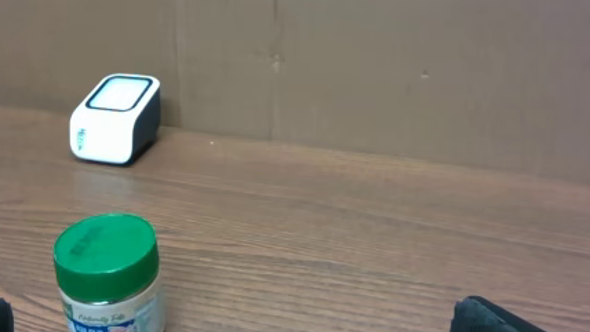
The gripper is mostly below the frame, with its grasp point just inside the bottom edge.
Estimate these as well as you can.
jaw tip to the green-lidded jar distance (centimeters) ... 19.5
